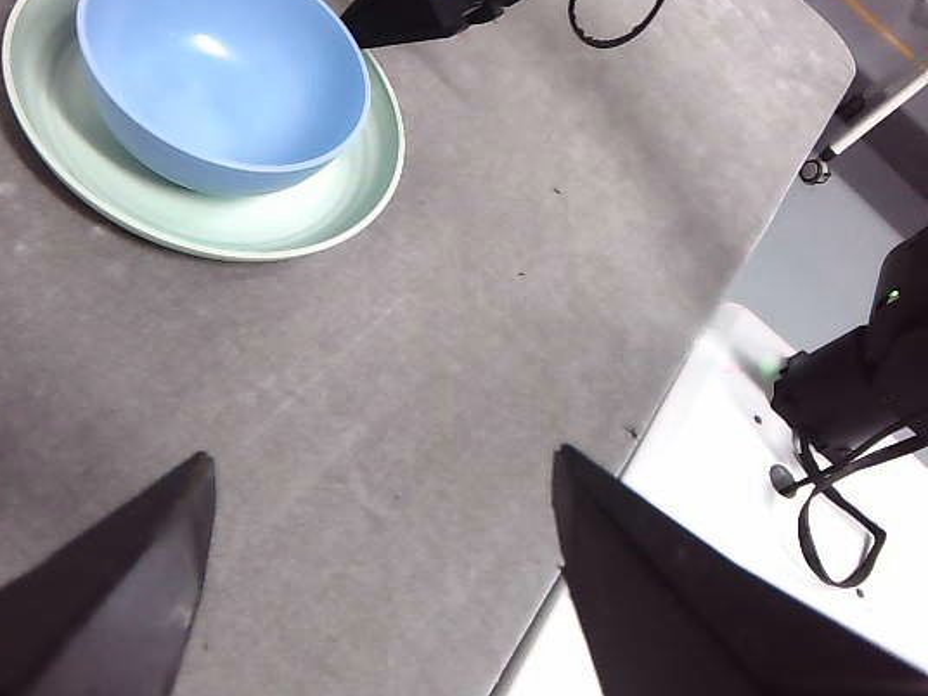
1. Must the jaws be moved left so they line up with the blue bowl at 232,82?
yes
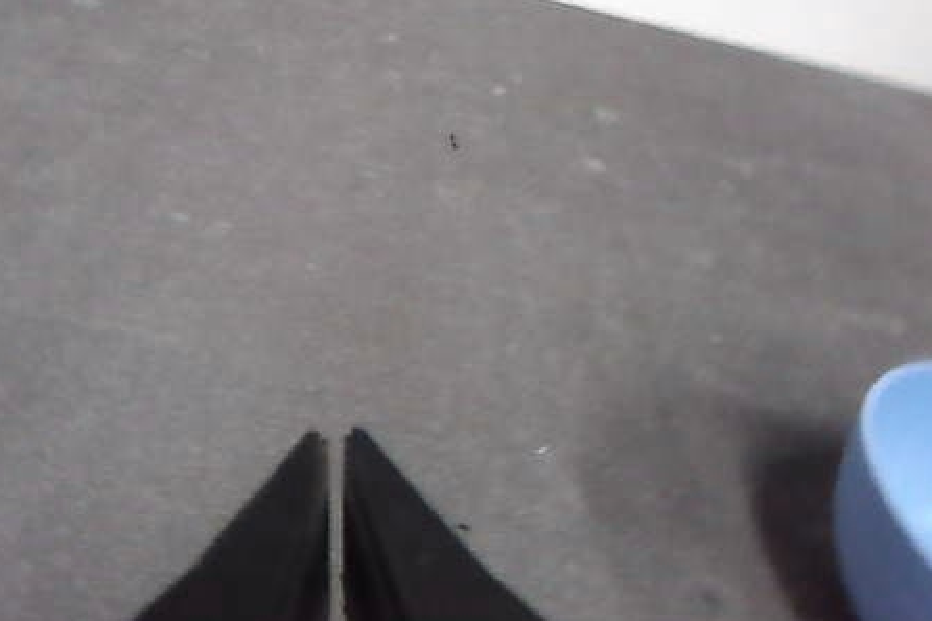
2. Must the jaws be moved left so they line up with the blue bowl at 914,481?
no
